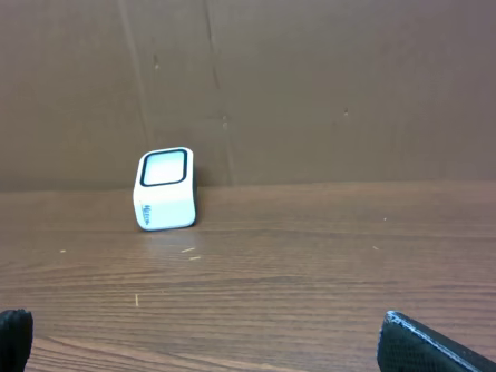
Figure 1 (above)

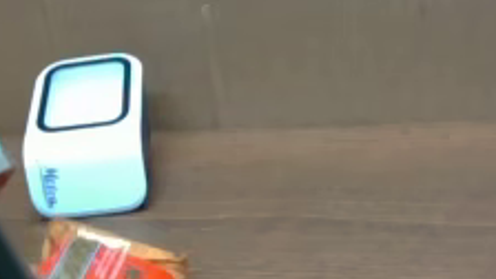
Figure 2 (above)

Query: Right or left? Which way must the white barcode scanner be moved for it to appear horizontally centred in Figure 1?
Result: right
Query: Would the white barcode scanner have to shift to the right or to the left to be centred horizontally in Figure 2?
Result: right
